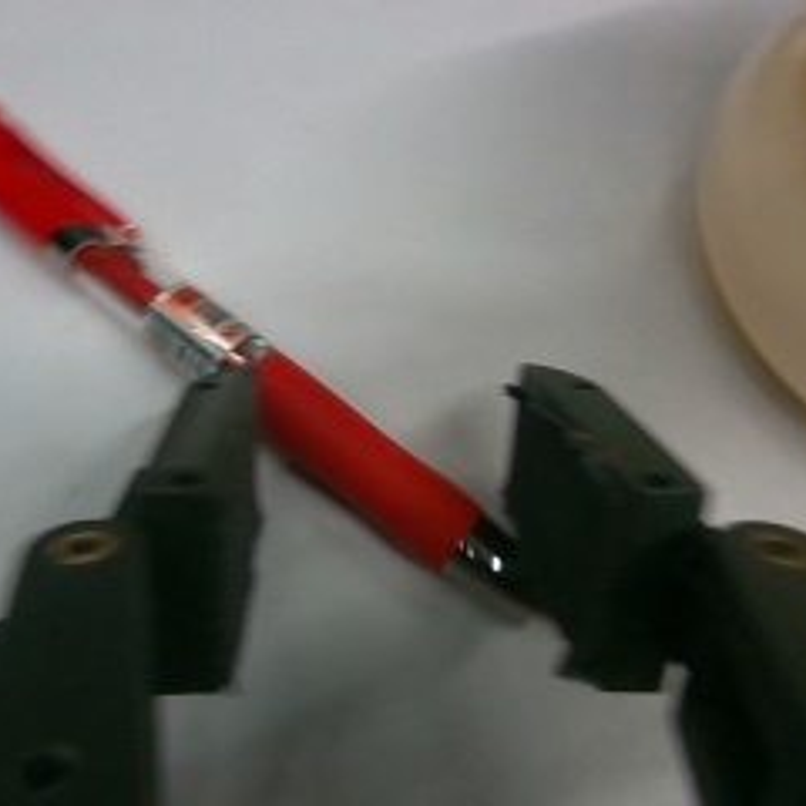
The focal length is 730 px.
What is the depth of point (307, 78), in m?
0.15
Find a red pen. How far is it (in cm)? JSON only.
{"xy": [374, 478], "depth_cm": 10.4}
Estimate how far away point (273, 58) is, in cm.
15.7
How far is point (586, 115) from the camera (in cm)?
15.0
